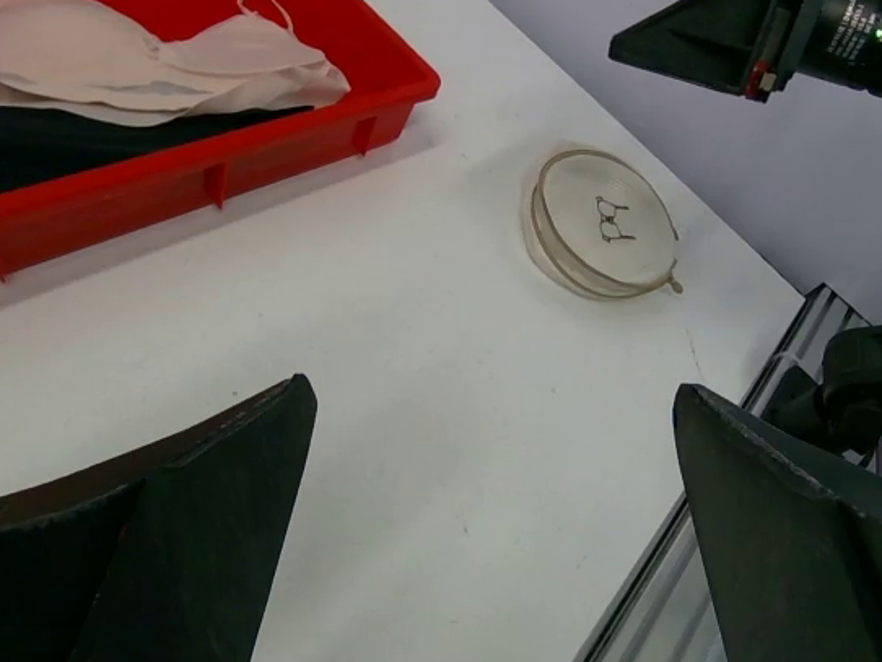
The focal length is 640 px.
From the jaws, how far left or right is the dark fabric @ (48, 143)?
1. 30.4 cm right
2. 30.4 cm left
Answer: 2. 30.4 cm left
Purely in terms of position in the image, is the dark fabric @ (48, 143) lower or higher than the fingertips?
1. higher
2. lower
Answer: 1. higher
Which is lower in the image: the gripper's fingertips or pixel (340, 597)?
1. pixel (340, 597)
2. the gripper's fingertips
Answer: 1. pixel (340, 597)
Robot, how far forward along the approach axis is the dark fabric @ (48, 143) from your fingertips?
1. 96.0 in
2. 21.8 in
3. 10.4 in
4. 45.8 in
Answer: 3. 10.4 in
